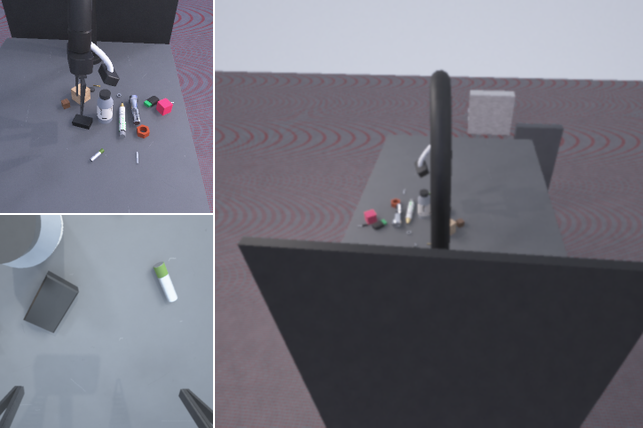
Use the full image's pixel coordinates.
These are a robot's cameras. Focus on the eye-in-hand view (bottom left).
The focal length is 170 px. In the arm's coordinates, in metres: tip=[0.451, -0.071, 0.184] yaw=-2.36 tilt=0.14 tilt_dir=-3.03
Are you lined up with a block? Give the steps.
Block: at (51, 302)
Where the gripper would land: (83, 306)
Offset right in the image ≈ -0.031 m
Offset up in the image ≈ 0.013 m
Image right, in the arm's axes = (cos(yaw), sin(yaw)) = (cos(-2.36), sin(-2.36)) = (-0.710, -0.704)
Image up, in the arm's axes = (-sin(yaw), cos(yaw)) = (0.704, -0.710)
Move = offset right · image right + offset up · image up = -0.031 · (-0.710, -0.704) + 0.013 · (0.704, -0.710) = (0.031, 0.013) m
Target = tip + move = (0.451, -0.071) + (0.031, 0.013) = (0.482, -0.058) m
Length of the move = √(0.031² + 0.013²) = 0.034 m
Lined up (within 0.02 m)? 0.034 ≥ 0.02, so no
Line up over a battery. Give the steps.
Battery: at (165, 281)
Where the gripper would land: (83, 306)
Offset right in the image ≈ 0.081 m
Offset up in the image ≈ 0.031 m
Image right, in the arm's axes = (cos(yaw), sin(yaw)) = (cos(-2.36), sin(-2.36)) = (-0.710, -0.704)
Image up, in the arm's axes = (-sin(yaw), cos(yaw)) = (0.704, -0.710)
Move = offset right · image right + offset up · image up = 0.081 · (-0.710, -0.704) + 0.031 · (0.704, -0.710) = (-0.036, -0.079) m
Target = tip + move = (0.451, -0.071) + (-0.036, -0.079) = (0.415, -0.150) m
Length of the move = √((-0.036)² + (-0.079)²) = 0.087 m
Lined up before moving (within 0.02 m)? 0.087 ≥ 0.02, so no
